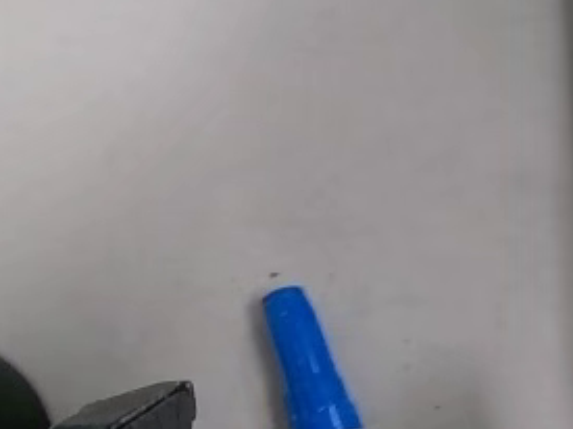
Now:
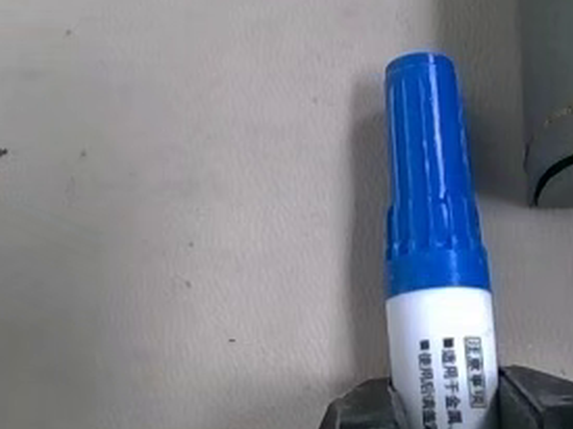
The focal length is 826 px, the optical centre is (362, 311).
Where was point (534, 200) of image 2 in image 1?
out of view
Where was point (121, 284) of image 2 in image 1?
[362, 366]
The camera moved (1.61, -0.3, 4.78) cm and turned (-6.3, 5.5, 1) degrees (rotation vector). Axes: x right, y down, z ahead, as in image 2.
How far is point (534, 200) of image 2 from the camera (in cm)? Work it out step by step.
In image 1: out of view, so can't triangulate
Estimated depth: about 10.4 cm
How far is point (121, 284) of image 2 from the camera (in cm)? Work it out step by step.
In image 1: (362, 366)
Lens distortion: small
With the camera's turn undone = (362, 366) rotated by (6.3, -5.5, -1) degrees = (283, 276)
Parallax in x = 283 - 121 = 162 px
Pixels from centre = 283 - 362 = -79 px
Depth = (focal length * move right - pixels from centre * move ahead) / parallax = (826 * 1.61 - (-79) * 4.78) / 162 = (1329.86 - (-377.62)) / 162 = 1707.48 / 162 = 10.5 cm
